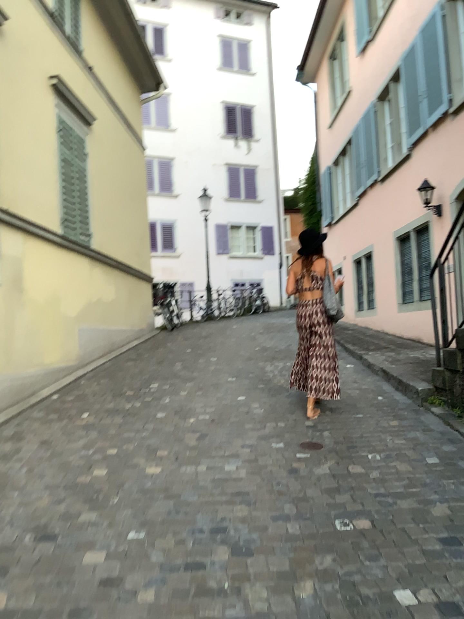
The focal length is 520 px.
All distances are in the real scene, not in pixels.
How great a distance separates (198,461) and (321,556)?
132cm

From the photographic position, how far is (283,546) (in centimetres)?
250

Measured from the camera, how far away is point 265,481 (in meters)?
3.23

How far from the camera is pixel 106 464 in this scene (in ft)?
11.6

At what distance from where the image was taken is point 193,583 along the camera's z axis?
2230 mm

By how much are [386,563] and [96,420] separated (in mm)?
2840

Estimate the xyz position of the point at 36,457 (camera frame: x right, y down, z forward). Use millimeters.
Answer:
(-1396, 1105, 3711)

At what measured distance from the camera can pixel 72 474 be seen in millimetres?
3387

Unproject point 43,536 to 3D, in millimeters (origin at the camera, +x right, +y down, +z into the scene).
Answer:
(-945, 1179, 2609)

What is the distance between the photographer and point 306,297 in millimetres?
4730

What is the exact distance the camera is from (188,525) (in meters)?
2.71

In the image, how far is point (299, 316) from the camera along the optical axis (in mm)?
4773

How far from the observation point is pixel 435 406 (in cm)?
461

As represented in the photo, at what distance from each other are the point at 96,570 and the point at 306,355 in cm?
284

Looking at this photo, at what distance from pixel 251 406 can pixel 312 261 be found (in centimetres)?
146

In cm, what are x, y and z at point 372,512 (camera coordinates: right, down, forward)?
(76, 114, 281)

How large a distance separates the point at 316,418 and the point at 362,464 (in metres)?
0.99
